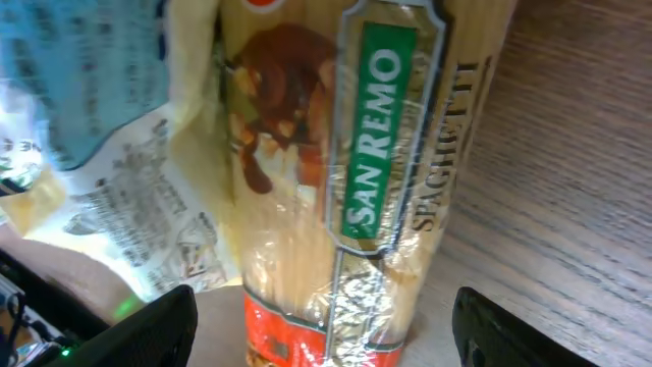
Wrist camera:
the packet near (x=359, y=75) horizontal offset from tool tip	right by 0.009m
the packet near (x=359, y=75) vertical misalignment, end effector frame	up by 0.062m
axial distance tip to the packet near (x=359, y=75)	0.009m
